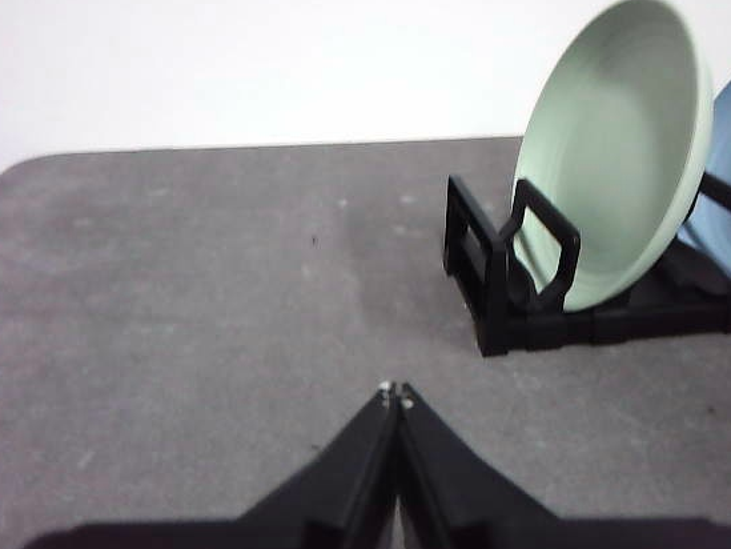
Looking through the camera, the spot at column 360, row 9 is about 28 inches away.
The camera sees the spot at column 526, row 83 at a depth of 30 inches.
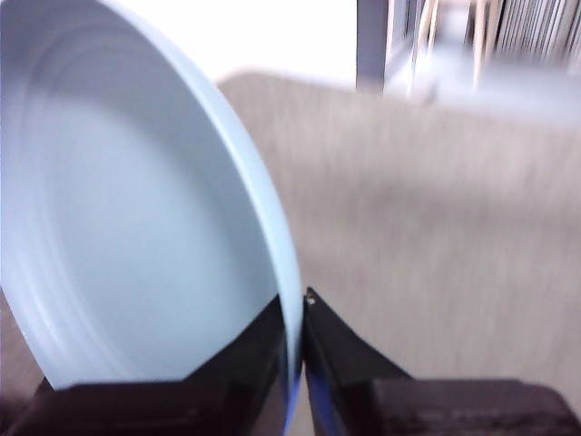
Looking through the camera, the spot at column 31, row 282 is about 8 inches away.
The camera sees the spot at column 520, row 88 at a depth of 99 inches.
